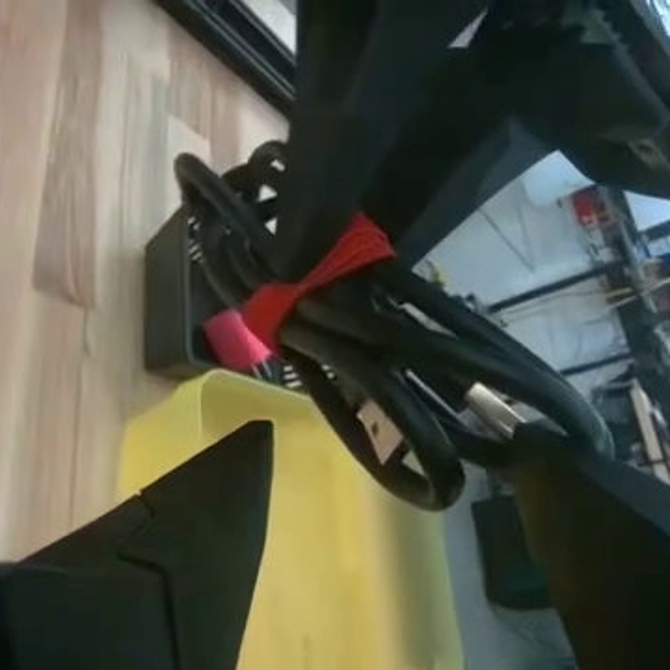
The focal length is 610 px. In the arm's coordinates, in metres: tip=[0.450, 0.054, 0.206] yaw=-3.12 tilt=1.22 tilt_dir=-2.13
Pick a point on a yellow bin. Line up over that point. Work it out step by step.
Yellow bin: at (350, 611)
Going straight down, the gripper lands at: (396, 440)
Offset right in the image ≈ 0.321 m, ignoring height (the point only appears left of the landing spot because of the viewpoint)
Offset up in the image ≈ 0.017 m, ignoring height (the point only appears below the landing spot because of the viewpoint)
Image right, in the arm's axes = (cos(yaw), sin(yaw)) = (cos(-3.12), sin(-3.12)) = (-1.000, -0.022)
Image up, in the arm's axes = (-sin(yaw), cos(yaw)) = (0.022, -1.000)
Move = offset right * image right + offset up * image up = 0.321 * (-1.000, -0.022) + 0.017 * (0.022, -1.000) = (-0.321, -0.024) m
Goal = tip + move = (0.450, 0.054) + (-0.321, -0.024) = (0.129, 0.030) m
Distance to move = sqrt((-0.321)^2 + (-0.024)^2) = 0.322 m
Lined up before moving (within 0.02 m)? 0.322 >= 0.02, so no
